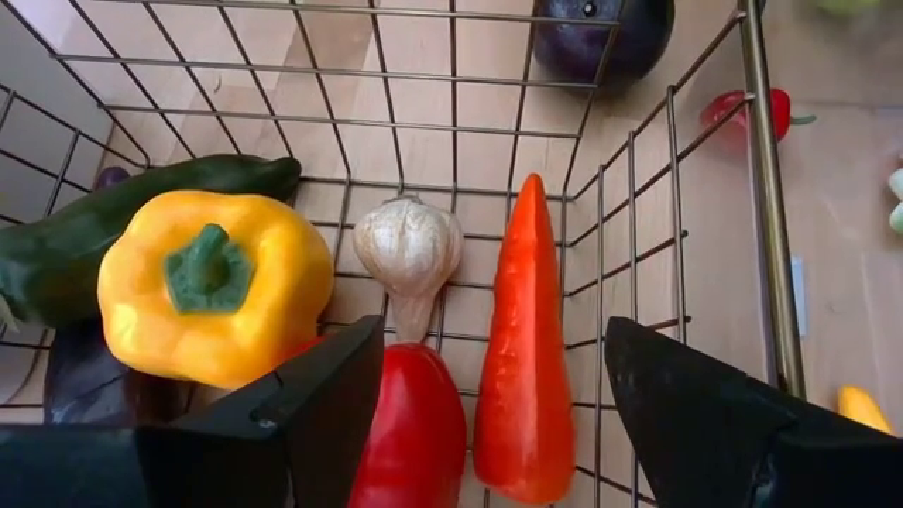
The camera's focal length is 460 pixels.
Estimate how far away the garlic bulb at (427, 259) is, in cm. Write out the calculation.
Real size ≈ 4.0 cm
Opposite edges: (379, 283), (462, 243)
Size in the image = √((462 − 379)² + (283 − 243)²) = 92 px
Distance from the camera = focal length × real size / size in the image = 460 × 4.0 / 92 = 20.0 cm
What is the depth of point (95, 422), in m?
0.168
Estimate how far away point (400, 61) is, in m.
0.276
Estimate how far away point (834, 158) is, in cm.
24.2
